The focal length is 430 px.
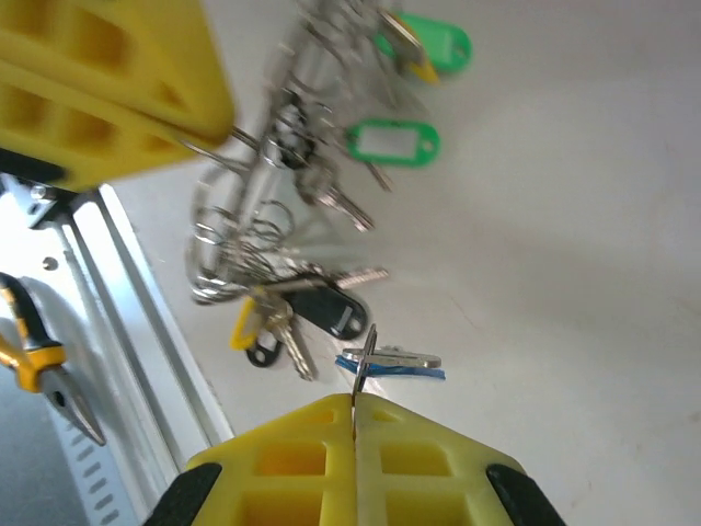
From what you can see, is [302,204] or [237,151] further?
[237,151]

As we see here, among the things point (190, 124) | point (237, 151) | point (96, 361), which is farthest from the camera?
point (96, 361)

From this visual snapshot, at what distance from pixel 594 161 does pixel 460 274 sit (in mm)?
75

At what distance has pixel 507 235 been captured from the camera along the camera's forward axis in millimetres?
195

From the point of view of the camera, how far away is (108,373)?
10.98 inches

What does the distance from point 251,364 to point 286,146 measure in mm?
123

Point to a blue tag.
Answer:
(412, 372)

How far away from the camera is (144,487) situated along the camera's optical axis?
26.1 centimetres

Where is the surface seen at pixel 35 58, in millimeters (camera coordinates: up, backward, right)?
(39, -82, -60)

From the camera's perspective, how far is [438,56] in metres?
0.21

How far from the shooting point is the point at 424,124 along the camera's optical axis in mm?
212

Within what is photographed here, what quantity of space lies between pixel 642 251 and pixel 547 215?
3.9 centimetres

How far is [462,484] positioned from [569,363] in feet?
0.48

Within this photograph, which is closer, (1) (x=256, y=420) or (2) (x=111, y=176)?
(2) (x=111, y=176)

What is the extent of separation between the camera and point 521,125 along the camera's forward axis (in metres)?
0.20

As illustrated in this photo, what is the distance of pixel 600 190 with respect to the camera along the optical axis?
0.597 ft

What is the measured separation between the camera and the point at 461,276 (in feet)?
0.66

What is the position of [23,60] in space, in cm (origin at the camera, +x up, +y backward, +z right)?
(3.9, -8.2, -6.3)
